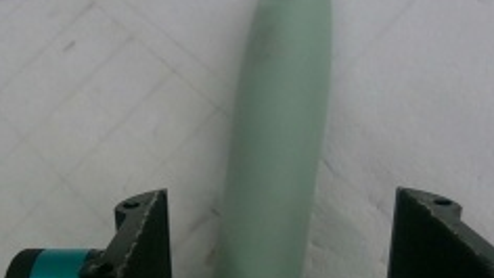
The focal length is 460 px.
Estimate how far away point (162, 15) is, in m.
0.15
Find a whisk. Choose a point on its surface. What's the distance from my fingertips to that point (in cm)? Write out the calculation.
Where the fingertips would meet: pixel (270, 232), depth ≈ 11.2 cm
Whisk: pixel (266, 197), depth ≈ 11.4 cm
Forward = object depth - fingertip depth = 11.4 - 11.2 = 0.2 cm
Right of the fingertips ≈ -0.1 cm
Down from the fingertips ≈ -0.9 cm
Distance = sqrt(forward^2 + right^2 + down^2) = sqrt(0.2^2 + (-0.1)^2 + (-0.9)^2) = 0.9 cm
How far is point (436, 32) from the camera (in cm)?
13.9
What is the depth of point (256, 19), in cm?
12.9
